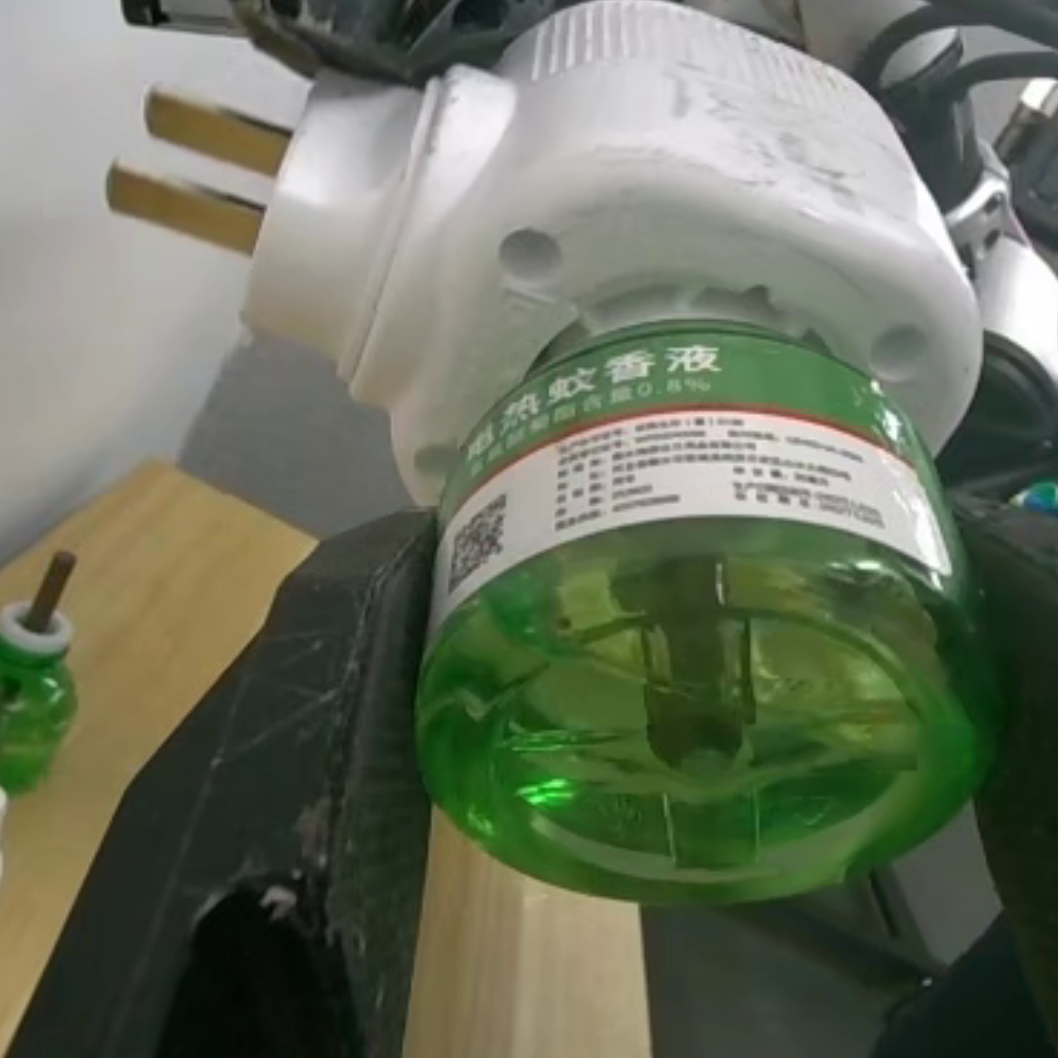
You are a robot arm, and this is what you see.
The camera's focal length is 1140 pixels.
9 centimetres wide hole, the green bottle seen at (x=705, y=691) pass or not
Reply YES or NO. YES
